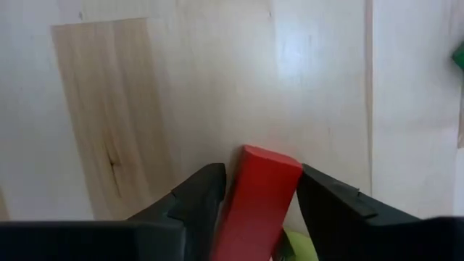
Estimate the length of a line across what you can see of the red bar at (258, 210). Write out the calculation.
Real size ≈ 2.4 cm
Opposite edges: (226, 200), (284, 218)
Apparent size = √((284 - 226)² + (218 - 200)²) = 61 px
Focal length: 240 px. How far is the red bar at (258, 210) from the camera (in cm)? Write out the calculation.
Depth = focal length × real size / apparent size = 240 × 2.4 / 61 = 9.4 cm
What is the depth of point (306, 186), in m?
0.09
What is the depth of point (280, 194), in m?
0.09
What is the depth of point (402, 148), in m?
0.11
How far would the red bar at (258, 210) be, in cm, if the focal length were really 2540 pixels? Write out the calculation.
Depth = focal length × real size / apparent size = 2540 × 2.4 / 61 = 99.9 cm
